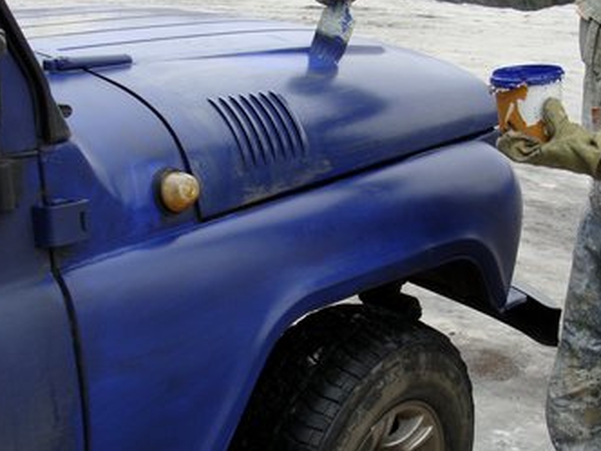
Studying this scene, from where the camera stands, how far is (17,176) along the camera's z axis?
189 centimetres

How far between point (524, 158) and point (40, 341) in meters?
1.15

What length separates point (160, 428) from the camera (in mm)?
2152

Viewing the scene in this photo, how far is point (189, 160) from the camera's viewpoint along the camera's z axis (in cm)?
224

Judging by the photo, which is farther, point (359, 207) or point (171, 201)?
point (359, 207)

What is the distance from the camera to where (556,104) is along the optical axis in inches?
104

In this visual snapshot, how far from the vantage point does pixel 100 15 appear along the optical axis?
10.8 feet

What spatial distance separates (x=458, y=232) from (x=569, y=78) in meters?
7.56

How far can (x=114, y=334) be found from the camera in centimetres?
204

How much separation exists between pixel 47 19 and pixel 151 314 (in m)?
1.35

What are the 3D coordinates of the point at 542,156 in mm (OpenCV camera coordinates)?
(511, -145, 2566)

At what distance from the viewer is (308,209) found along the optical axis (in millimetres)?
2453

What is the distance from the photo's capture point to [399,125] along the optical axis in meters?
2.77

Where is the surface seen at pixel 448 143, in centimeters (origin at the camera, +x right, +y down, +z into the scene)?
(36, -20, 294)

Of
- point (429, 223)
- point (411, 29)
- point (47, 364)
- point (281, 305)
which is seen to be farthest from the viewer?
point (411, 29)

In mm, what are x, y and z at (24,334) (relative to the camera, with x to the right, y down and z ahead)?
(-434, 171, 1911)

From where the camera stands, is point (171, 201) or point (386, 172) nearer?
point (171, 201)

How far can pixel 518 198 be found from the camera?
121 inches

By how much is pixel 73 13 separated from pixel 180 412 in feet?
4.97

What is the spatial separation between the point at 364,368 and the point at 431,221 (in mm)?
376

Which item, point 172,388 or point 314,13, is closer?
point 172,388

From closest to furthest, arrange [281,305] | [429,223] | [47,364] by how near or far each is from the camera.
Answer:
1. [47,364]
2. [281,305]
3. [429,223]

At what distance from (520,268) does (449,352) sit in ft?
9.31
